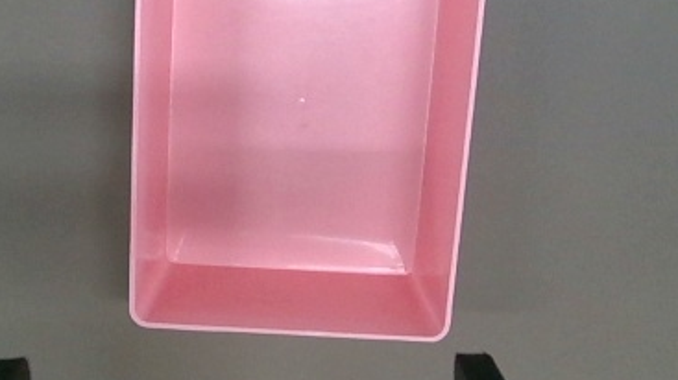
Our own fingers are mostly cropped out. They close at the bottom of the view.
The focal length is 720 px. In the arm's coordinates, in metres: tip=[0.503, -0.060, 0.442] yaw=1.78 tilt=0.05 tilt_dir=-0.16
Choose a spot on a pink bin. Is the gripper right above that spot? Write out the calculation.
Pink bin: at (305, 115)
Spot straight below the gripper: (282, 92)
Gap right in the image ~ 0.019 m
Gap up in the image ~ -0.019 m
Image right, in the arm's axes = (cos(yaw), sin(yaw)) = (cos(1.78), sin(1.78)) = (-0.208, 0.978)
Image up, in the arm's axes = (-sin(yaw), cos(yaw)) = (-0.978, -0.208)
Move = gap right * image right + gap up * image up = 0.019 * (-0.208, 0.978) + (-0.019) * (-0.978, -0.208) = (0.015, 0.023) m
Target = tip + move = (0.503, -0.060) + (0.015, 0.023) = (0.518, -0.037) m
Distance to move = sqrt(0.015**2 + 0.023**2) = 0.027 m
Lined up (within 0.02 m)? 0.027 >= 0.02, so no
